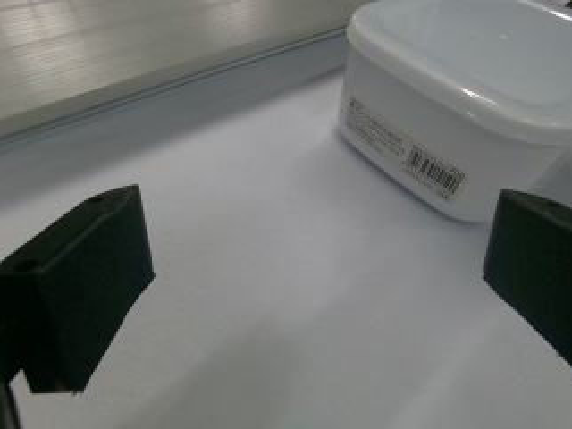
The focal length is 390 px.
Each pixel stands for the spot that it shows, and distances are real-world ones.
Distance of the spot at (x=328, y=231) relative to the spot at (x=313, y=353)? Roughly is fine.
57 millimeters
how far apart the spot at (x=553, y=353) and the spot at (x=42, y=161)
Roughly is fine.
240 millimeters
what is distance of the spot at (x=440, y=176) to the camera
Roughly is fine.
174 millimeters
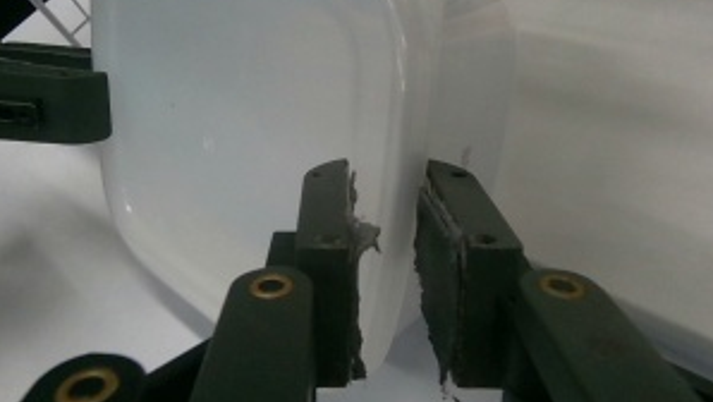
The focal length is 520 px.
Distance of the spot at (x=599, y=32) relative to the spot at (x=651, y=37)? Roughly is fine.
18 millimeters
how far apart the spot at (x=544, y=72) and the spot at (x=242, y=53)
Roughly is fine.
122 millimeters
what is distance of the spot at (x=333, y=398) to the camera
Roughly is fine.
173 millimeters
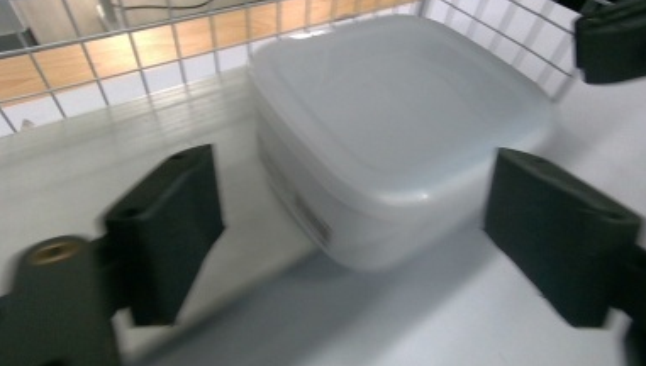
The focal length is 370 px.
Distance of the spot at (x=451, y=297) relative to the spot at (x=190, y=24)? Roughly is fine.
319 millimeters
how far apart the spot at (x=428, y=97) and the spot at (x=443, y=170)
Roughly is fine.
47 millimeters
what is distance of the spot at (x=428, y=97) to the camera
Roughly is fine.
171 millimeters
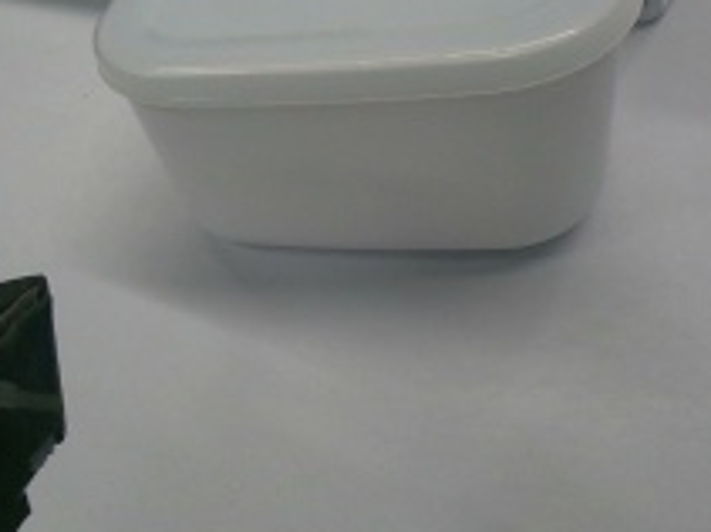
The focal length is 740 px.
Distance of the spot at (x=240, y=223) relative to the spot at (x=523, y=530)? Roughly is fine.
105 millimeters
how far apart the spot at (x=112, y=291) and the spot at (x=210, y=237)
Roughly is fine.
32 millimeters
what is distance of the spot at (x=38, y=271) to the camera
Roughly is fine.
224 millimeters
